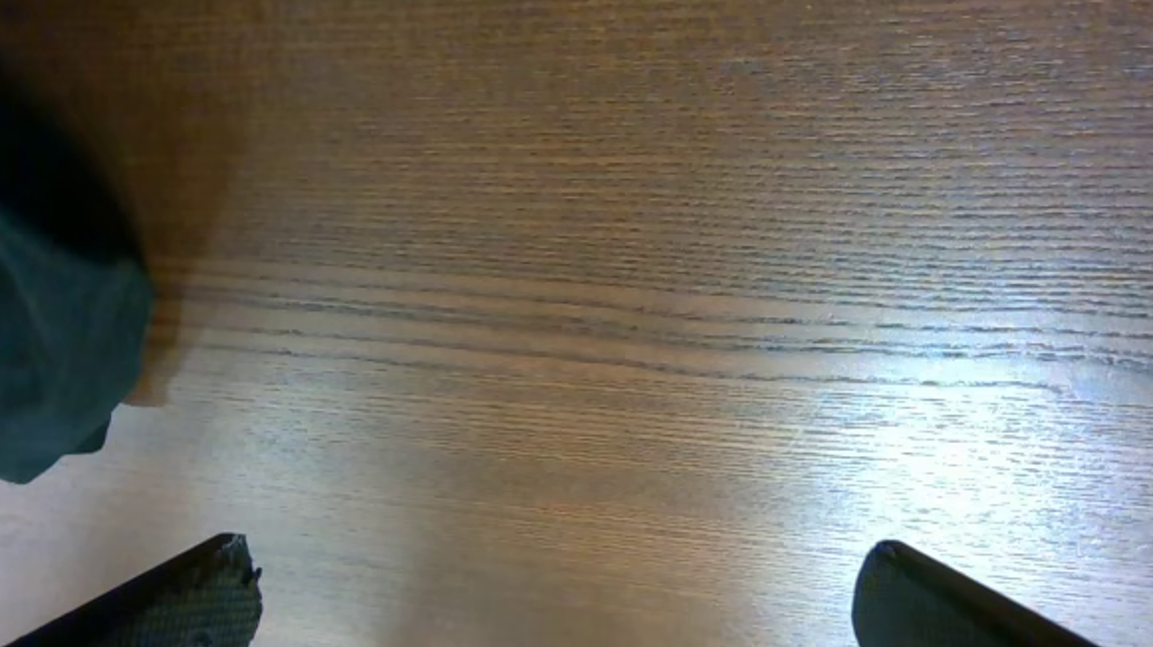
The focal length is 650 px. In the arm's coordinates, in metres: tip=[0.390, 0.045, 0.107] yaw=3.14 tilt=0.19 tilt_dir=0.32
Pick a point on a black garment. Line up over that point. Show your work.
Black garment: pixel (38, 286)
Going straight down, the gripper lands at: (626, 273)
Error right in the picture ≈ -0.189 m
Error up in the picture ≈ -0.008 m
Picture right, in the arm's axes = (cos(yaw), sin(yaw)) = (cos(3.14), sin(3.14)) = (-1.000, 0.002)
Picture up, in the arm's axes = (-sin(yaw), cos(yaw)) = (-0.002, -1.000)
Move = error right · picture right + error up · picture up = -0.189 · (-1.000, 0.002) + (-0.008) · (-0.002, -1.000) = (0.189, 0.008) m
Goal = tip + move = (0.390, 0.045) + (0.189, 0.008) = (0.579, 0.053) m
Length of the move = √(0.189² + 0.008²) = 0.189 m
Lined up before moving (within 0.02 m)? 0.189 ≥ 0.02, so no
